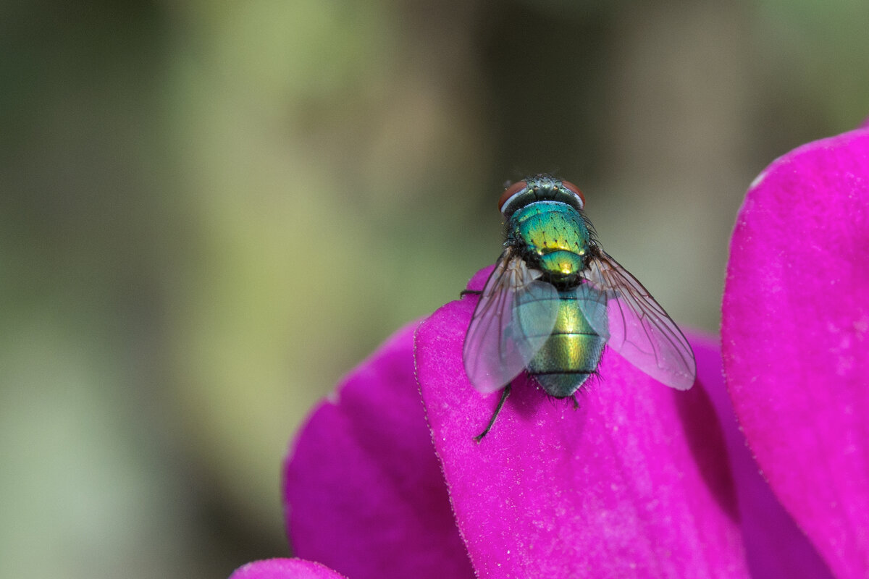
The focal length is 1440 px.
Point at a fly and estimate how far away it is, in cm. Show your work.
Pixel: (564, 305)
Edges: (499, 203), (676, 388)
Size in pixels = sqrt((676 - 499)^2 + (388 - 203)^2) = 256 px
Real size ≈ 1.0 cm
Distance = focal length * real size / size in pixels = 1440 * 1.0 / 256 = 5.6 cm
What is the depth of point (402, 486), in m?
0.061
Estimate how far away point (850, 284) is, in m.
0.052
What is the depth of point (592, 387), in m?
0.056
